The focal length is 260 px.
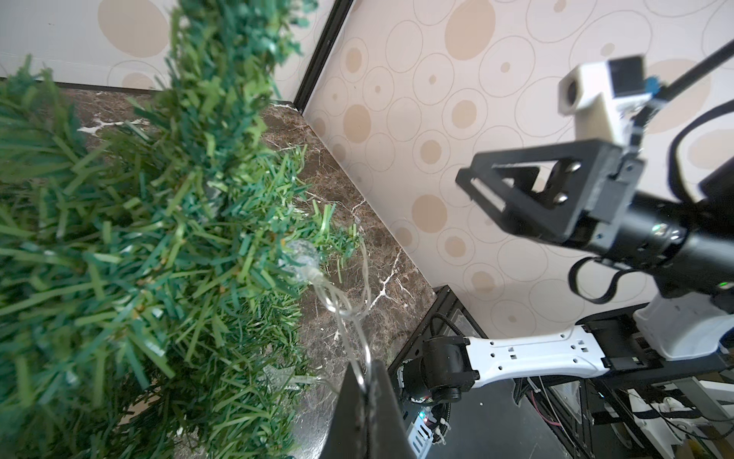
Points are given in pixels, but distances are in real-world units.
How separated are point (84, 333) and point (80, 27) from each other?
25.05 inches

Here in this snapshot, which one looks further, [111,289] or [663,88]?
[663,88]

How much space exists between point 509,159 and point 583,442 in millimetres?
925

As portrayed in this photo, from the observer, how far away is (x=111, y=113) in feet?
1.510

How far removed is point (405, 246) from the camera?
80.1 centimetres

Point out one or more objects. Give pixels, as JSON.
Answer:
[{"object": "string light", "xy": [344, 314]}]

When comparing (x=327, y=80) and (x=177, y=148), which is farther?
(x=327, y=80)

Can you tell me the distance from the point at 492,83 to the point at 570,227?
1.661 ft

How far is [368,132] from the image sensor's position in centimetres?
76.7

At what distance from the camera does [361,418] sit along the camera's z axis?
68mm

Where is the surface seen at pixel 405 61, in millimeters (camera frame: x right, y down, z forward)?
(106, -398, 650)

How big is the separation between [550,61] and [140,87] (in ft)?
2.759

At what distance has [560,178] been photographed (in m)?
0.181

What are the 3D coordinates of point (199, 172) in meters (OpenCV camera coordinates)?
(-0.050, -0.016, 0.078)

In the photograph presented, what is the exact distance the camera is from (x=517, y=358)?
387 millimetres

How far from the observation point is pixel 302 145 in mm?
726

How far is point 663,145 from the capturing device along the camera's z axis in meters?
0.437
